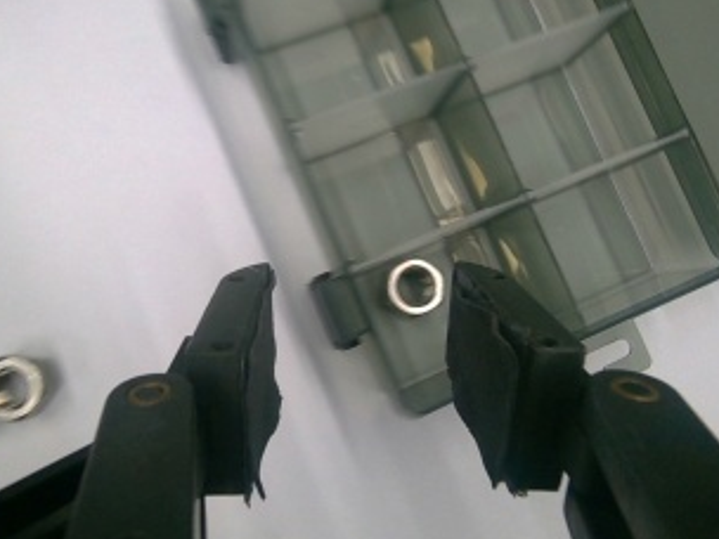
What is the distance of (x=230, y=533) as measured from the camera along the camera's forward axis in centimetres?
18.2

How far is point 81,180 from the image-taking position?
18.5 centimetres

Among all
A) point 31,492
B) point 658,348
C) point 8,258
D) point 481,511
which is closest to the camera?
point 31,492

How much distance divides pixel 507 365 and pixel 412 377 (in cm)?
12.6

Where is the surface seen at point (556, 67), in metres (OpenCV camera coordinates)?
(0.082, -0.084, 0.220)

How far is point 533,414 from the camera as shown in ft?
0.24

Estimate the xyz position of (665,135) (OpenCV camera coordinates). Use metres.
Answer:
(0.109, -0.048, 0.192)

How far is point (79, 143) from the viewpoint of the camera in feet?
0.61

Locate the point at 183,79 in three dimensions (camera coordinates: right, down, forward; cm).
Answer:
(-6.9, -7.5, 19.6)

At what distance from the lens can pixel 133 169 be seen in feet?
0.62

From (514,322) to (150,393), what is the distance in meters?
0.05

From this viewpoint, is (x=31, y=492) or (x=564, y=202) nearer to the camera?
(x=31, y=492)

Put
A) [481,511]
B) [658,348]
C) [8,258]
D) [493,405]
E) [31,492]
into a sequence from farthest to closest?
[658,348] > [481,511] > [8,258] > [493,405] > [31,492]

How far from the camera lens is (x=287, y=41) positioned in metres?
0.20

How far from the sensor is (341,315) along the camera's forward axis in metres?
0.17

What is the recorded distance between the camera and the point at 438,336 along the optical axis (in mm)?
203

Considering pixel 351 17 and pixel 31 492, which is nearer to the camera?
pixel 31 492

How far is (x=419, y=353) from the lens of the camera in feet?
0.66

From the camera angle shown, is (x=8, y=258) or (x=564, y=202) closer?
(x=8, y=258)

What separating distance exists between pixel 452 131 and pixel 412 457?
0.420 ft

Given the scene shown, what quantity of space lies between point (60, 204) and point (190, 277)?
5.6 cm

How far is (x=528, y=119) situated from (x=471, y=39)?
41 mm

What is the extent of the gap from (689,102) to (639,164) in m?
0.04
